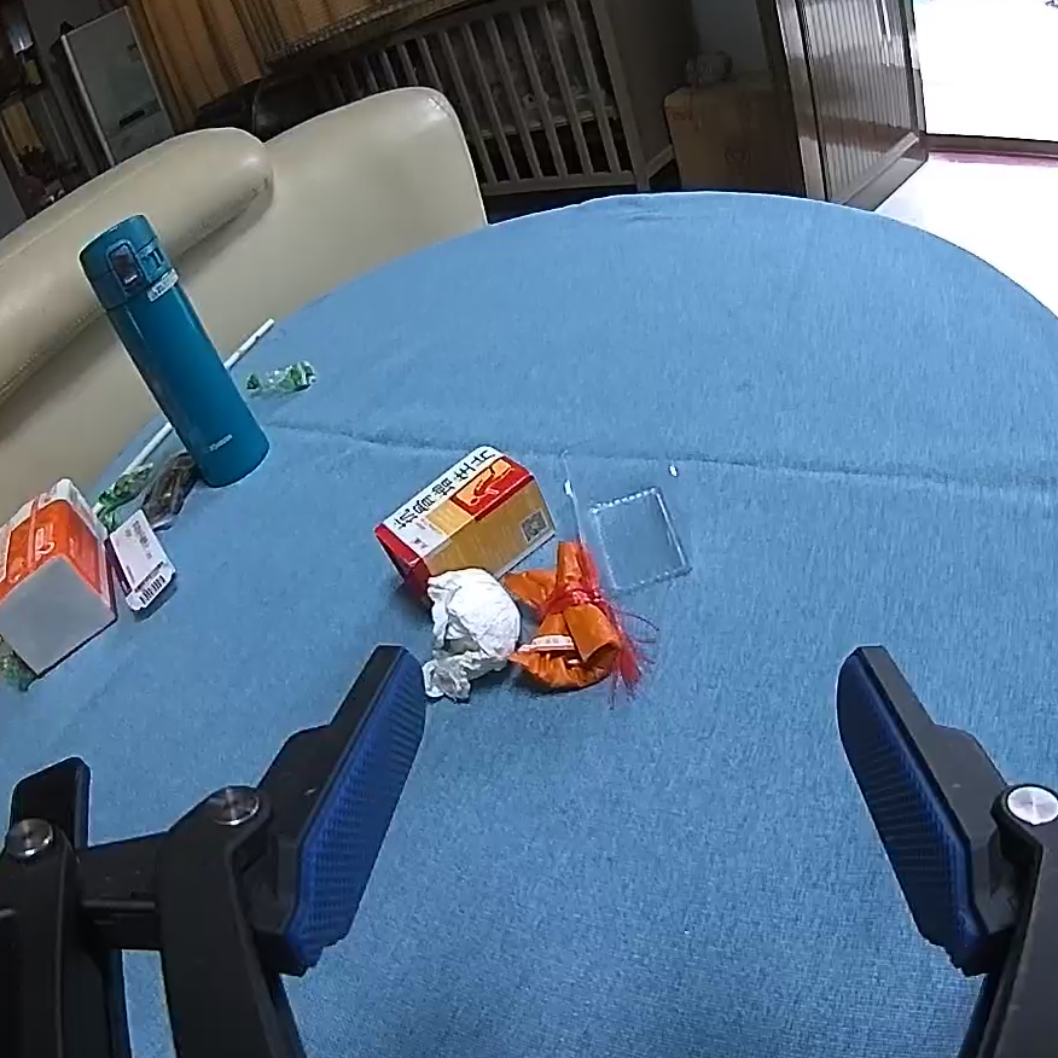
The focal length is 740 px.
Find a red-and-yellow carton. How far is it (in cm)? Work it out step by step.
Location: (468, 511)
Edge pixels: (402, 578), (534, 478)
Apparent size = √((534 - 402)² + (578 - 478)²) = 166 px
Real size ≈ 8.4 cm
Depth = focal length × real size / apparent size = 740 × 8.4 / 166 = 37.4 cm
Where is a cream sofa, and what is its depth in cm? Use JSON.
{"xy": [169, 207], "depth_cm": 65.2}
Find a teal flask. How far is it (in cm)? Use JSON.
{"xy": [175, 352], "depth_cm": 47.0}
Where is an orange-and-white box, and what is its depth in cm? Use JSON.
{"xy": [45, 571], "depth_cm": 38.8}
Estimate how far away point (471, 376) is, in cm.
56.6
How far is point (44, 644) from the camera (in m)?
0.401
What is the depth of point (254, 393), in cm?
64.8
